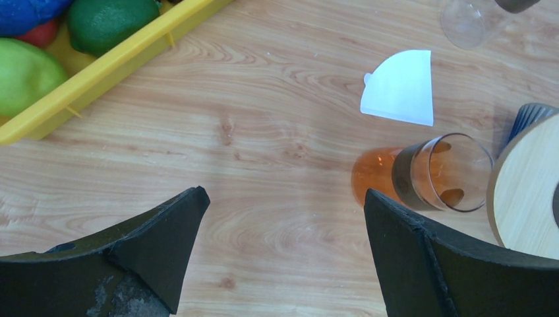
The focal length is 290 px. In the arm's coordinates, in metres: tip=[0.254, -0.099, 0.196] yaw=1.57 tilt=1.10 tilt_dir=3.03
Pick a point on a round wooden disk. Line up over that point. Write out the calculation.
Round wooden disk: pixel (525, 175)
Going straight down, the gripper lands at: (244, 207)
Gap right in the image ≈ 0.144 m
Gap up in the image ≈ 0.014 m
Image right, in the arm's axes = (cos(yaw), sin(yaw)) = (cos(1.57), sin(1.57)) = (0.001, 1.000)
Image up, in the arm's axes = (-sin(yaw), cos(yaw)) = (-1.000, 0.001)
Move = gap right × image right + gap up × image up = 0.144 × (0.001, 1.000) + 0.014 × (-1.000, 0.001) = (-0.014, 0.144) m
New position = tip + move = (0.254, -0.099) + (-0.014, 0.144) = (0.240, 0.045) m
Length of the move = √((-0.014)² + 0.144²) = 0.145 m
Lined up before moving (within 0.02 m)? 0.145 ≥ 0.02, so no
